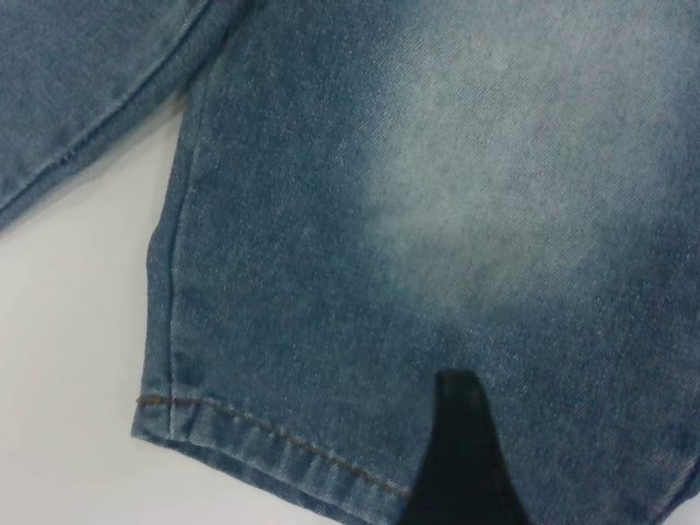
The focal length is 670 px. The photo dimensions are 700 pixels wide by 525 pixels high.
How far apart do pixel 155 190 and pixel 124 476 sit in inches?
4.43

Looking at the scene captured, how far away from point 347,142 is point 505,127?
2.21 inches

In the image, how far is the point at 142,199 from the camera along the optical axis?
0.855ft

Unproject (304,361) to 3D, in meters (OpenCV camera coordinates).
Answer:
(-0.020, 0.034, 0.250)

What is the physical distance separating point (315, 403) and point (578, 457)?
3.76 inches

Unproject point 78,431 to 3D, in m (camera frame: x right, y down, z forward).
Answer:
(-0.110, 0.064, 0.266)

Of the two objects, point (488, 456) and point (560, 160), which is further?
point (560, 160)

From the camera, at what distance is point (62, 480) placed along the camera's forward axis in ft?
0.88

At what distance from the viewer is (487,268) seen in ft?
0.78

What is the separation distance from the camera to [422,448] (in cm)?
24.7

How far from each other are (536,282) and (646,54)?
0.09 m

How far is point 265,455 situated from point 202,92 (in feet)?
0.46

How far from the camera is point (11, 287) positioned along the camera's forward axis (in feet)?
0.88

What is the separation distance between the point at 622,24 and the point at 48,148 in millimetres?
211

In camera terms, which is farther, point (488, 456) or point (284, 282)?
point (284, 282)

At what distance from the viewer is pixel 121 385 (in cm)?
26.4

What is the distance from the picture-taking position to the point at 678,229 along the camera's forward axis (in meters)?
0.23

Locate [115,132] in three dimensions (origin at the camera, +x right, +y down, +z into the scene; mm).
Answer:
(-90, -51, 252)

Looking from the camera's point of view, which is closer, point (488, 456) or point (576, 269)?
point (488, 456)

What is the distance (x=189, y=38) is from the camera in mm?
241

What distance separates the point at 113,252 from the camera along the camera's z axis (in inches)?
10.33
